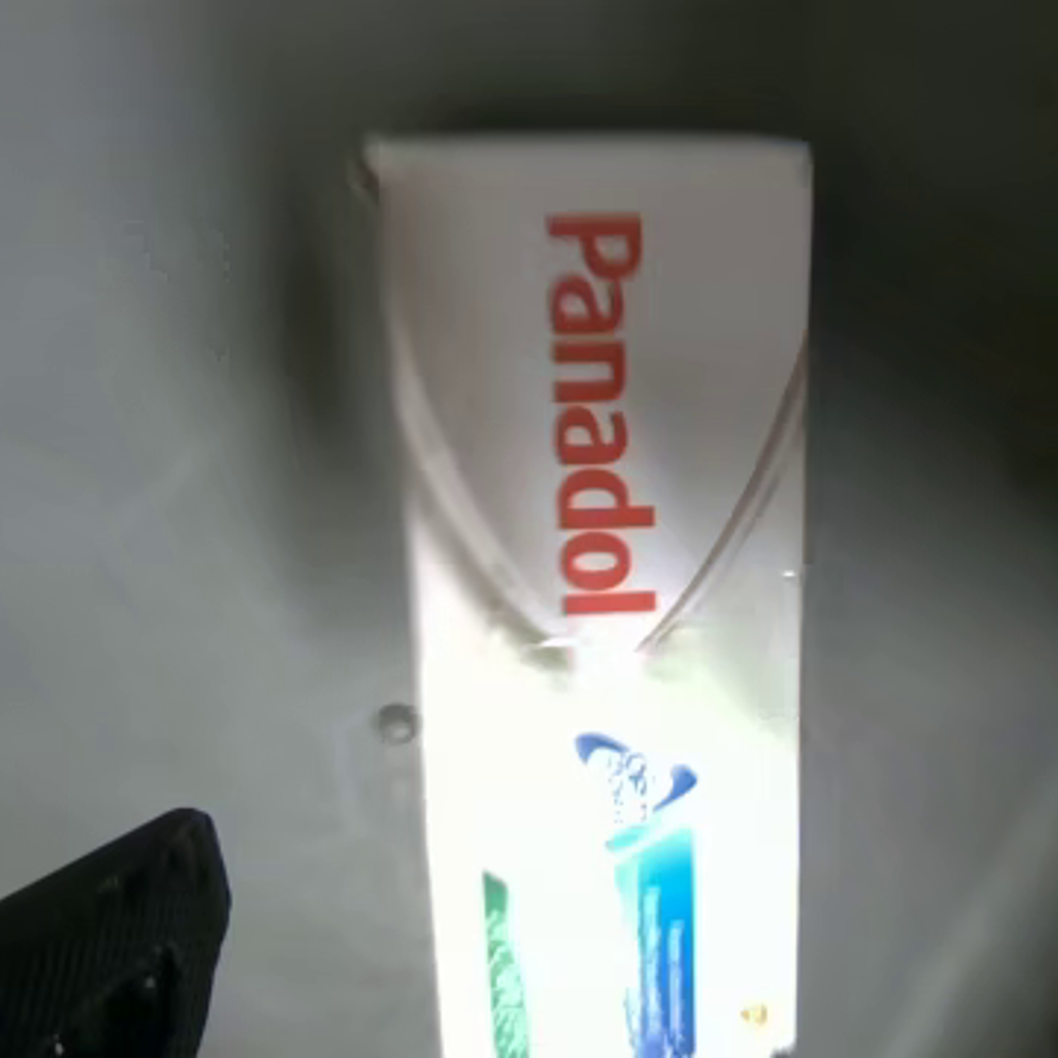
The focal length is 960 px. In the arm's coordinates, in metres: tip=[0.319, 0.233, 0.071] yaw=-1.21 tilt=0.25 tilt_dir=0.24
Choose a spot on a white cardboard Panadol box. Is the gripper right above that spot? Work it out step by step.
White cardboard Panadol box: pixel (592, 260)
Where the gripper would land: (652, 690)
Gap right in the picture ≈ -0.008 m
Gap up in the picture ≈ 0.060 m
Picture right, in the arm's axes = (cos(yaw), sin(yaw)) = (cos(-1.21), sin(-1.21)) = (0.353, -0.936)
Picture up, in the arm's axes = (-sin(yaw), cos(yaw)) = (0.936, 0.353)
Move = gap right * picture right + gap up * picture up = -0.008 * (0.353, -0.936) + 0.060 * (0.936, 0.353) = (0.053, 0.029) m
New position = tip + move = (0.319, 0.233) + (0.053, 0.029) = (0.372, 0.262) m
Distance to move = sqrt(0.053^2 + 0.029^2) = 0.060 m
Lined up (within 0.02 m)? 0.060 >= 0.02, so no
